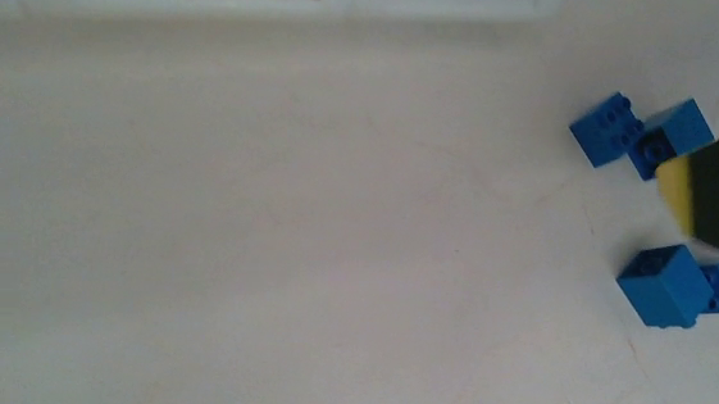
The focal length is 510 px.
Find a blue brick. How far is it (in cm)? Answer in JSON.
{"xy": [664, 284], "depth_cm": 28.7}
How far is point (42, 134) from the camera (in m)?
0.196
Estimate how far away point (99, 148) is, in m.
0.204
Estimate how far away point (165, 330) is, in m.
0.207
